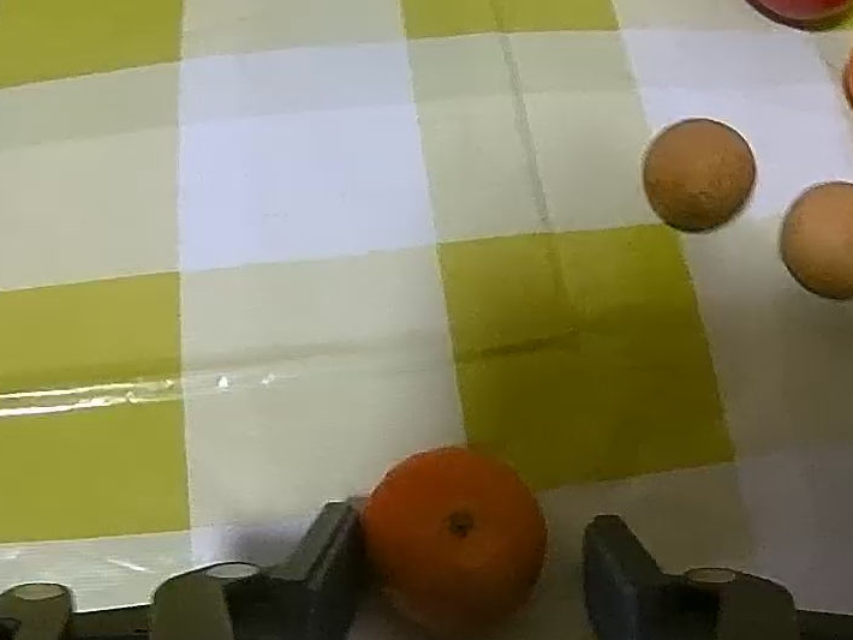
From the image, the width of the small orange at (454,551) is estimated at 3 centimeters.
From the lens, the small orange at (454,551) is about 14 centimeters away.
